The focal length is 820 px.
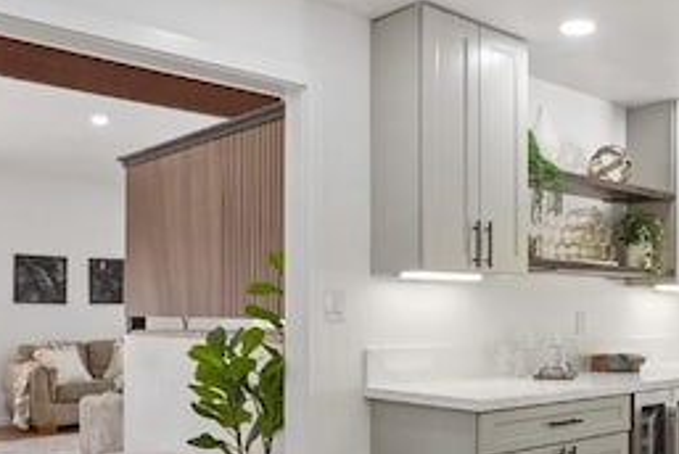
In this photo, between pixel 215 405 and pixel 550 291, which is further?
pixel 550 291

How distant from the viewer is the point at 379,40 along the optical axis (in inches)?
144

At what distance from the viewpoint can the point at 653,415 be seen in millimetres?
3702

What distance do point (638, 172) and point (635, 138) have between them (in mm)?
219

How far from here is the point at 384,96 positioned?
3593 millimetres

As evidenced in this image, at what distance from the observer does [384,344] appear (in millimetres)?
3606

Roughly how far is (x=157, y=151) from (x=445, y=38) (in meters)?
2.60

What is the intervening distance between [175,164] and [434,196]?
7.75ft

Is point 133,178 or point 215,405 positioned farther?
point 133,178

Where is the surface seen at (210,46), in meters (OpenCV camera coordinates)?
(-0.45, -0.65, 3.20)

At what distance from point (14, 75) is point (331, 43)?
1.79 metres

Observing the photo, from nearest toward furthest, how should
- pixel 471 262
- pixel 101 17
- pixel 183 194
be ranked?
1. pixel 101 17
2. pixel 471 262
3. pixel 183 194

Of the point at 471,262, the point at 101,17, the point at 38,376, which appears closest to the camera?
the point at 101,17

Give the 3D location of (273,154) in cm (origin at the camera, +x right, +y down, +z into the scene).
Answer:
(-31, -36, 438)

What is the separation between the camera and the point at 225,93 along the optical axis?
467 cm

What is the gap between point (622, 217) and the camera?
15.6 feet

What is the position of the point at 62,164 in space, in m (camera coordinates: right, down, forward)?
(-2.77, -0.60, 9.13)

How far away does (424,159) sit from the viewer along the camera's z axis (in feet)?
11.3

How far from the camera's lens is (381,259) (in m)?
3.53

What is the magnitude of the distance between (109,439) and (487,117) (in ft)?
13.0

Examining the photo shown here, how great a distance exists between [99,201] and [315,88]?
23.6 ft

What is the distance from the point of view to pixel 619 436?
3482mm

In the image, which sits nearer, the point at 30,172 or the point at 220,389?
the point at 220,389
